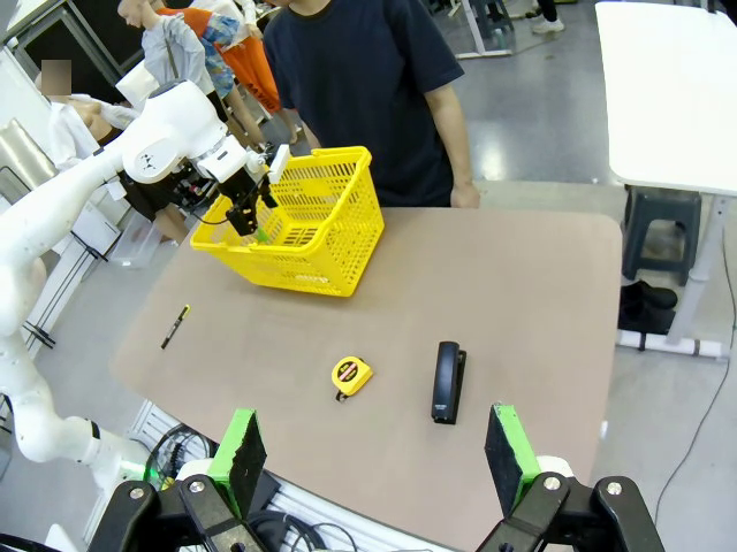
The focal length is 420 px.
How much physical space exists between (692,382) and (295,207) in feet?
4.80

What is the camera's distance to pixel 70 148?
1.79 metres

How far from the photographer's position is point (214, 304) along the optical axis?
970 mm

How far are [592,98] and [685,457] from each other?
2204 millimetres

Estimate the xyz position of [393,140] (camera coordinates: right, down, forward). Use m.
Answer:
(0.057, -0.346, 0.945)

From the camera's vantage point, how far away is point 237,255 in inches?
29.68

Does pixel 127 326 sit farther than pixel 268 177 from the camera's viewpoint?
Yes

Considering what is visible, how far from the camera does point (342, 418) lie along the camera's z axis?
658 millimetres

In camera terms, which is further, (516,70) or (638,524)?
(516,70)

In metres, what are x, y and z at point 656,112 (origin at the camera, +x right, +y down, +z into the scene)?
(0.694, -0.422, 0.774)

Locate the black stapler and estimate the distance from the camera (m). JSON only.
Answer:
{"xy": [448, 381], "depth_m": 0.575}

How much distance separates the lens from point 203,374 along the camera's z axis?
84.6 cm

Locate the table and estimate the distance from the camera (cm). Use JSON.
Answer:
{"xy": [518, 289], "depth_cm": 66.4}

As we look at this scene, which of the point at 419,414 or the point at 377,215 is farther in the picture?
the point at 377,215

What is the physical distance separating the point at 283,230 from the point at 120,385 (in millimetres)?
2133

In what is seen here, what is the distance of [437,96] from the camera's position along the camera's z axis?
87.4cm

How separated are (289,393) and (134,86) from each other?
2650mm

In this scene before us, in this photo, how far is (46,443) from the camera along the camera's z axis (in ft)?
2.07

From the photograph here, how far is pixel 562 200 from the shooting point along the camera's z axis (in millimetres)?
1881
